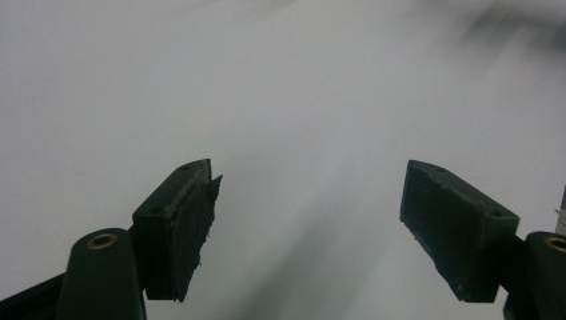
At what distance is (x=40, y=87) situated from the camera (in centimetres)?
20.7

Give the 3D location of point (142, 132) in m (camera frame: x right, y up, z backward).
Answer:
(-0.095, 0.019, -0.194)

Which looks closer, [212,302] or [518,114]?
[212,302]

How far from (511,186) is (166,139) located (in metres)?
0.24

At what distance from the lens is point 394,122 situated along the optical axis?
22.3 centimetres

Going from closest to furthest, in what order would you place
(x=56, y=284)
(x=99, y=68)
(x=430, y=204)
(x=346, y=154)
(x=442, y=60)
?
(x=56, y=284) < (x=430, y=204) < (x=346, y=154) < (x=99, y=68) < (x=442, y=60)

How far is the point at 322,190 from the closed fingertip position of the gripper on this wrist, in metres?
0.07

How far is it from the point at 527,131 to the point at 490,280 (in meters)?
0.23

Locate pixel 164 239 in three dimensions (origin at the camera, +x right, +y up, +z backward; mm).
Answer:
(-28, -18, -67)

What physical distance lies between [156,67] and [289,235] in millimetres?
169

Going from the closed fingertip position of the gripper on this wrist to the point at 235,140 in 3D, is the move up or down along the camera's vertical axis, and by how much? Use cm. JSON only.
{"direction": "up", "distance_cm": 2.1}

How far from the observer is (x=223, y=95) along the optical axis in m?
0.22

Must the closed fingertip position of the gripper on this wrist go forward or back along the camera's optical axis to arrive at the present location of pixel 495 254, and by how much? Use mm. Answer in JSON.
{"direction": "back", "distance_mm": 46}

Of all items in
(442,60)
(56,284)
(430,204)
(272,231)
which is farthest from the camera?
(442,60)

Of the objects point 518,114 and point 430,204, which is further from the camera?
point 518,114

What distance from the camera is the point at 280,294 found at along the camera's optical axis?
148 mm

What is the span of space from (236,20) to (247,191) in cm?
18.2

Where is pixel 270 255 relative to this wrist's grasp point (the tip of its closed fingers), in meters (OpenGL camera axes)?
(-0.017, -0.045, -0.045)

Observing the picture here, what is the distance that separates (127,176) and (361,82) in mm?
191

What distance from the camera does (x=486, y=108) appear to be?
243 mm

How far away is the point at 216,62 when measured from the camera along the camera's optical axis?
0.789ft

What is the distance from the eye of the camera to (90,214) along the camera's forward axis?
161 mm

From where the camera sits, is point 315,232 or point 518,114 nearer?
point 315,232

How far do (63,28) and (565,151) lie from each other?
421 mm

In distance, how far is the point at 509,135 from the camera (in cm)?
22.8

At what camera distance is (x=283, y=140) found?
20.3 centimetres

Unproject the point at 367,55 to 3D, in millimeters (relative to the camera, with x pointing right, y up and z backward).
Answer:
(78, 97, -265)
